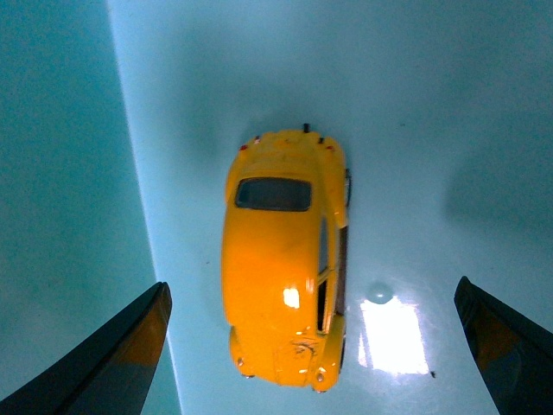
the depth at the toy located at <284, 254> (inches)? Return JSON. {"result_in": 4.1}
